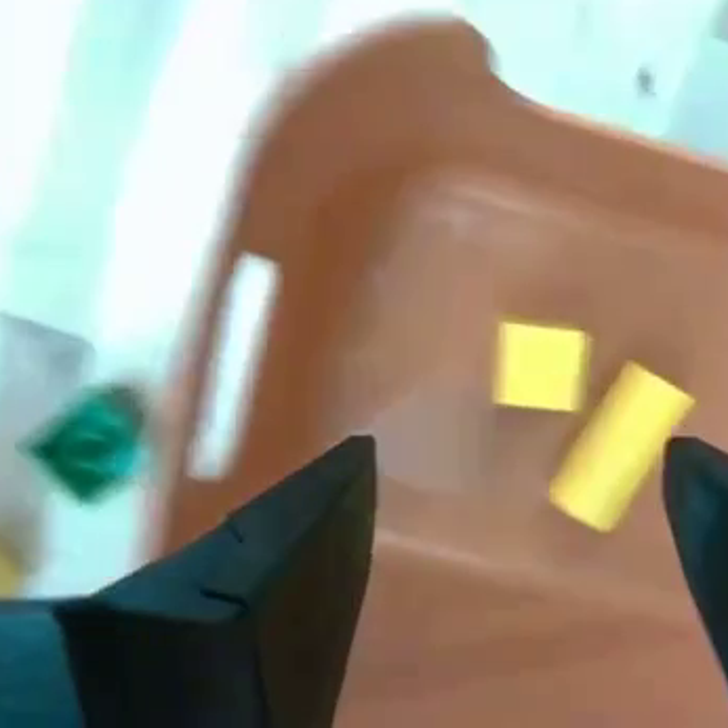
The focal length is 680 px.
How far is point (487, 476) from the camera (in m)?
0.27
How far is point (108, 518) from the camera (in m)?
0.27
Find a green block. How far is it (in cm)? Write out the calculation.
Position in the image: (85, 447)
Opposite edges: (70, 409), (131, 476)
Apparent span = sqrt((131 - 70)^2 + (476 - 409)^2) = 91 px
Actual span: about 3.2 cm
Depth = focal length * actual span / apparent span = 680 * 3.2 / 91 = 23.9 cm
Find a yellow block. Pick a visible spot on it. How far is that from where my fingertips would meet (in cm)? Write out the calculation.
Where the fingertips would meet: at (521, 474), depth: about 11.0 cm
Yellow block: at (613, 455), depth: about 25.1 cm
Ahead = object depth - fingertip depth = 25.1 - 11.0 = 14.1 cm
Right of the fingertips: about 4.7 cm
Down from the fingertips: about 1.8 cm
Straight-line distance = sqrt(ahead^2 + right^2 + down^2) = sqrt(14.1^2 + 4.7^2 + 1.8^2) = 15.0 cm
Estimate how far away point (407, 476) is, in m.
0.27
